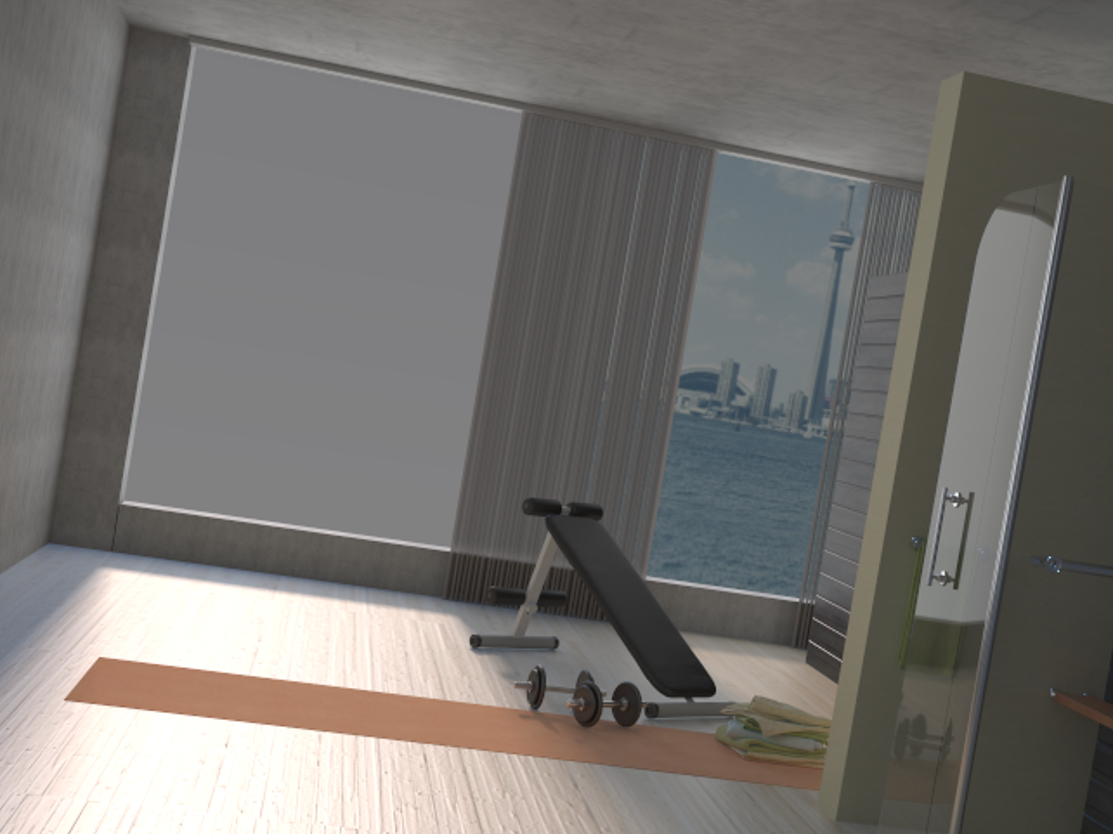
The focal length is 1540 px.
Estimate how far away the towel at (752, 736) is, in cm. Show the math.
Edges: (718, 729), (825, 746)
True size ≈ 42.1 cm
Apparent size = √((825 − 718)² + (746 − 729)²) = 108 px
Depth = focal length × true size ÷ apparent size = 1540 × 42.1 ÷ 108 = 600.3 cm
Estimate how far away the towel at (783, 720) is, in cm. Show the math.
Edges: (723, 709), (825, 740)
True size ≈ 41.5 cm
Apparent size = √((825 − 723)² + (740 − 709)²) = 107 px
Depth = focal length × true size ÷ apparent size = 1540 × 41.5 ÷ 107 = 597.3 cm
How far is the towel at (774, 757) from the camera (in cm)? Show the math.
Edges: (735, 752), (825, 755)
True size ≈ 34.7 cm
Apparent size = √((825 − 735)² + (755 − 752)²) = 90 px
Depth = focal length × true size ÷ apparent size = 1540 × 34.7 ÷ 90 = 593.8 cm
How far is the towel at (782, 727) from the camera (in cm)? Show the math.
Edges: (724, 710), (830, 724)
True size ≈ 41.6 cm
Apparent size = √((830 − 724)² + (724 − 710)²) = 107 px
Depth = focal length × true size ÷ apparent size = 1540 × 41.6 ÷ 107 = 598.7 cm
